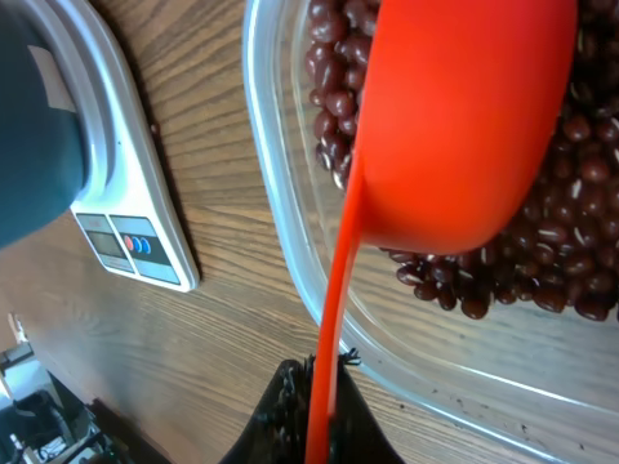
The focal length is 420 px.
Checking: how far is the point at <205, 406> from my camera right now in metres? Roughly is fine.

0.40

Give an estimate of the distance between the point at <234, 196> and the point at <3, 404>. In metres, please. Roughly is fine.

4.23

Estimate the distance from the camera to the point at <98, 39>. In metres, please. Roughly is fine.

0.25

What's the depth of the point at <3, 404> in this frame in metres? Roughly is fine.

3.42

